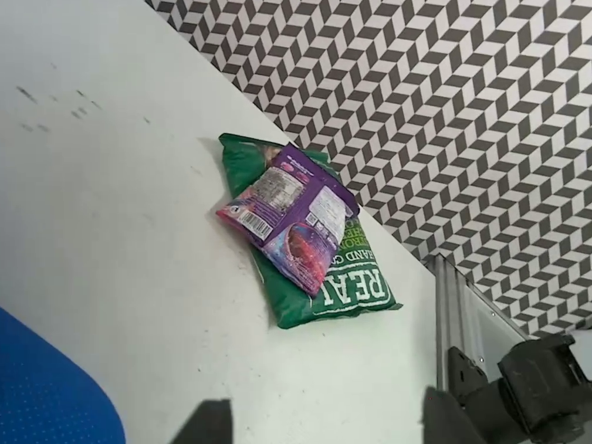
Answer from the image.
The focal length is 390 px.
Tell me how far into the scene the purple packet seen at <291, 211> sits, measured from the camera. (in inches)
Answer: Relative to the camera, the purple packet seen at <291, 211> sits at a depth of 17.7 inches.
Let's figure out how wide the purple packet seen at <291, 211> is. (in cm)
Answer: The purple packet seen at <291, 211> measures 11.7 centimetres across.
